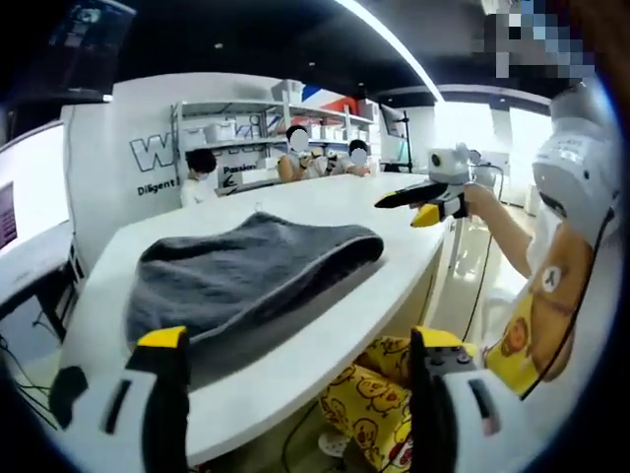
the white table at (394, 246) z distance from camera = 360 millimetres
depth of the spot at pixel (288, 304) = 229 millimetres
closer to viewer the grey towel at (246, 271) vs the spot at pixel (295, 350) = the spot at pixel (295, 350)
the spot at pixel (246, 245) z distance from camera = 369 millimetres
